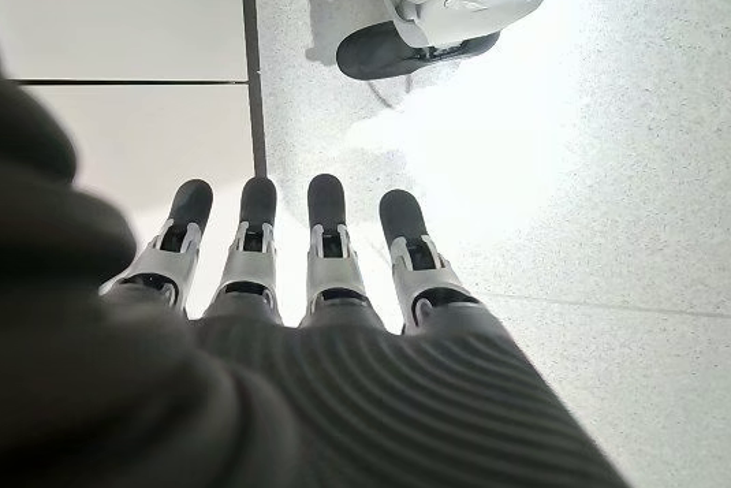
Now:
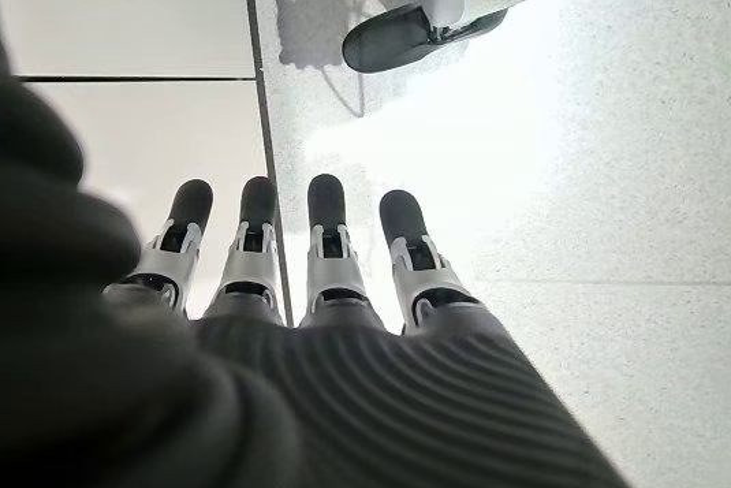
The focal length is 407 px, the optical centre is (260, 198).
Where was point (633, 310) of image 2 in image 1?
[608, 334]
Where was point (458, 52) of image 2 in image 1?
[449, 69]
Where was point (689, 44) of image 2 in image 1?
[679, 72]
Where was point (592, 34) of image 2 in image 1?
[581, 57]
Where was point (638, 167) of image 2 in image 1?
[621, 192]
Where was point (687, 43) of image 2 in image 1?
[678, 71]
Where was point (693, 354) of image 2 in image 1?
[666, 382]
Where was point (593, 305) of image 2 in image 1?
[568, 325]
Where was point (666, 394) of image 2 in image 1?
[637, 419]
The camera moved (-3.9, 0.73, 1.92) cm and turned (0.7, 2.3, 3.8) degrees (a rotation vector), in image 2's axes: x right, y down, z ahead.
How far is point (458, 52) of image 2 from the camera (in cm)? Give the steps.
In image 1: (449, 69)
Lens distortion: small
Corrected for the turn = (449, 69) rotated by (-0.7, -2.3, -3.8) degrees = (420, 65)
Parallax in x = 420 - 458 = -38 px
Pixels from centre = 420 - 260 = 160 px
Depth = (focal length × move right - pixels from centre × move ahead) / parallax = (407 × (-3.9) - 160 × 1.92) / (-38) = (-1587.3 - 307.2) / (-38) = -1894.5 / (-38) = 49.9 cm
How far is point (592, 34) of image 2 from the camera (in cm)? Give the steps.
In image 1: (581, 57)
Lens distortion: small
Corrected for the turn = (581, 57) rotated by (-0.7, -2.3, -3.8) degrees = (545, 47)
Parallax in x = 545 - 592 = -47 px
Pixels from centre = 545 - 260 = 285 px
Depth = (focal length × move right - pixels from centre × move ahead) / parallax = (407 × (-3.9) - 285 × 1.92) / (-47) = (-1587.3 - 547.2) / (-47) = -2134.5 / (-47) = 45.4 cm
